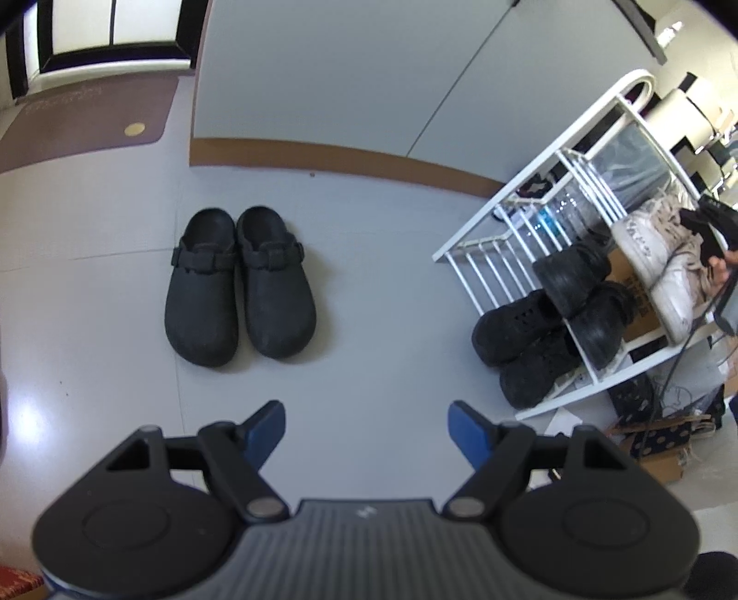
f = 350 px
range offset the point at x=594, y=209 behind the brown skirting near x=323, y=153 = 0.156 meters
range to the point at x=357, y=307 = 0.628 meters
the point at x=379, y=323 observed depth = 0.632 meters
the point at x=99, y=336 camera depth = 0.421 meters
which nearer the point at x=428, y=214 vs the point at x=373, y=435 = the point at x=373, y=435
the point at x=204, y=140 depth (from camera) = 0.560 meters
